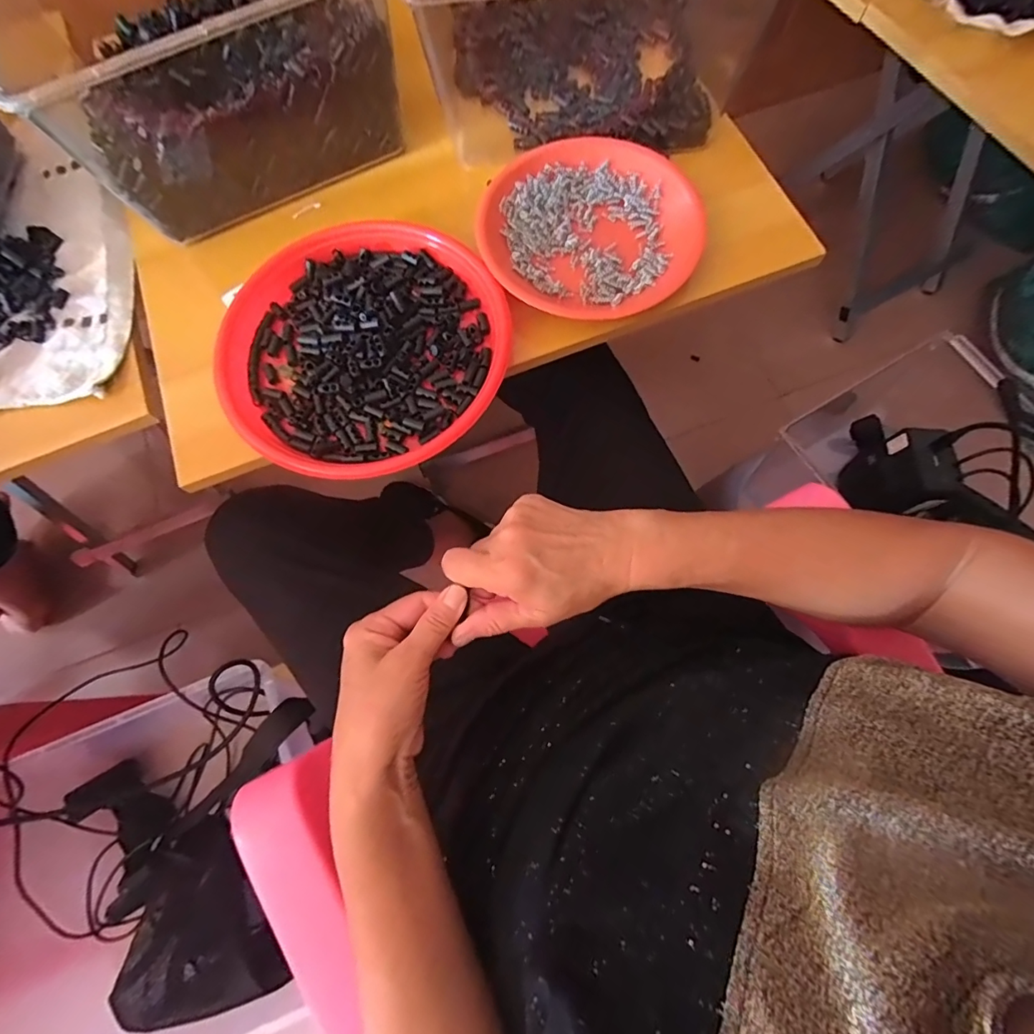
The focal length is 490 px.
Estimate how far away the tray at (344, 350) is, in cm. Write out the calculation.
Opposite edges: (214, 354), (511, 354)
Physical span ≈ 25.2 cm
Apparent span = 511 − 214 = 297 px
Distance = focal length × physical span / apparent span = 490 × 25.2 / 297 = 41.6 cm
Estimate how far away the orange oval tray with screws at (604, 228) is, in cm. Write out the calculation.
Opposite edges: (476, 228), (706, 228)
Physical span ≈ 21.3 cm
Apparent span = 706 − 476 = 230 px
Distance = focal length × physical span / apparent span = 490 × 21.3 / 230 = 45.4 cm
